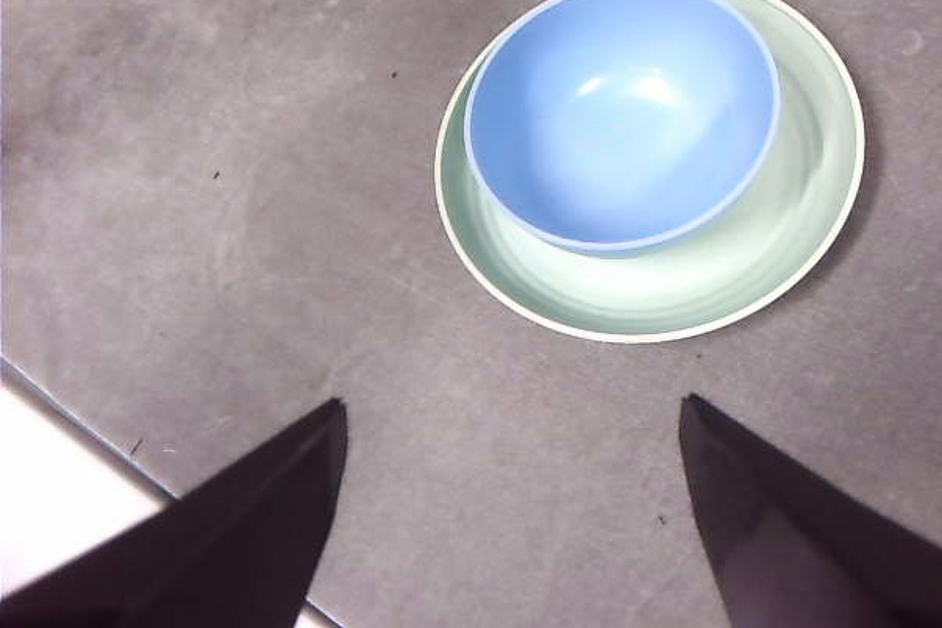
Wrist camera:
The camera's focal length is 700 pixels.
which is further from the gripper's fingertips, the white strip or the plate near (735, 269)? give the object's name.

white strip

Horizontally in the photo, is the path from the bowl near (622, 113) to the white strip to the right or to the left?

left

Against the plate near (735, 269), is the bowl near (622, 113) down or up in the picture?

up

